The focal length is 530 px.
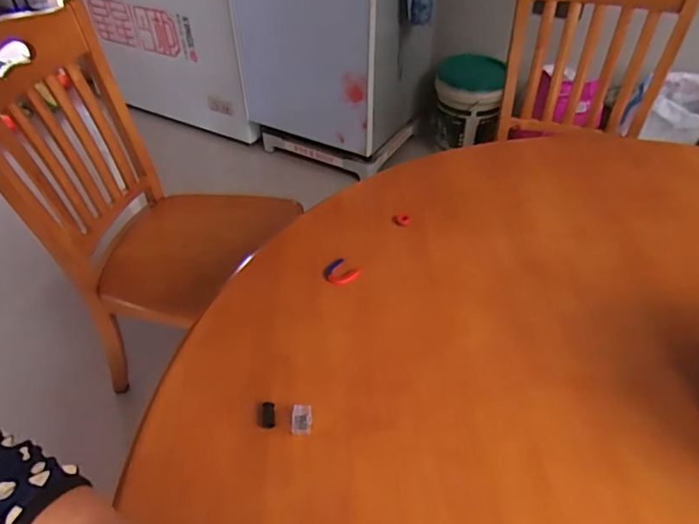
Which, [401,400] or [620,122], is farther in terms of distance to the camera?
[620,122]

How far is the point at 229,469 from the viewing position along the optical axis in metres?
0.530

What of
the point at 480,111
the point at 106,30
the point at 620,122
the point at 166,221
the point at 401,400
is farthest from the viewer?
the point at 106,30

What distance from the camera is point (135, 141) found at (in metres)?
1.294

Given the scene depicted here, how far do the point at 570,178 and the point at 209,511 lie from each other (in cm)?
71.0

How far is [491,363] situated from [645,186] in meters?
0.446

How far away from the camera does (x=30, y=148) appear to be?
103.1cm

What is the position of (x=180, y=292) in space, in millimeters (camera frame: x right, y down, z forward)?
(-364, 67, 1128)

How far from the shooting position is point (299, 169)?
7.531 feet

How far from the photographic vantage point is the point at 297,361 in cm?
61.3

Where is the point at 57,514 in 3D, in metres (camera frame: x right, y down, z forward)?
(-0.175, 0.151, 0.309)

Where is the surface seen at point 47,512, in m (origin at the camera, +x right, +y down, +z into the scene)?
(-0.180, 0.149, 0.308)

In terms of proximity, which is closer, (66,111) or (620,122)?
(66,111)

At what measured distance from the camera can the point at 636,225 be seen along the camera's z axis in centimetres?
78.2

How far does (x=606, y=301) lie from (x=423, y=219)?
268 millimetres

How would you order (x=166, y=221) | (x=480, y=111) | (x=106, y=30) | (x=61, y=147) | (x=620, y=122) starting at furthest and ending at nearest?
(x=106, y=30) → (x=480, y=111) → (x=620, y=122) → (x=166, y=221) → (x=61, y=147)

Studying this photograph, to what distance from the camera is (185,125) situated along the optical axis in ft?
7.921

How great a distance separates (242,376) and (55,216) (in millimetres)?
686

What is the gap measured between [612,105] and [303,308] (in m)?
1.303

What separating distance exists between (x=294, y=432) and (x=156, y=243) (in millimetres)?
866

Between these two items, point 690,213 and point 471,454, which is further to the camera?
point 690,213

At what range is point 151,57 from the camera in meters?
2.278

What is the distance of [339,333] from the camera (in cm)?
64.0
